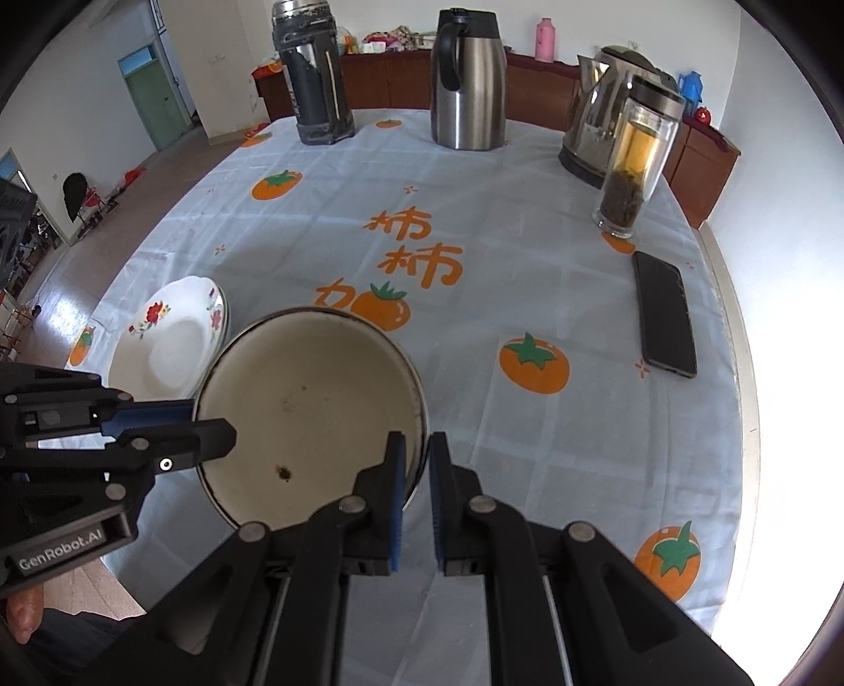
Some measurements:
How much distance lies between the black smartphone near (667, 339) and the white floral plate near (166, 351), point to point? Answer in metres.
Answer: 0.537 metres
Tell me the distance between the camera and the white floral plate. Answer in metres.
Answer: 0.282 metres
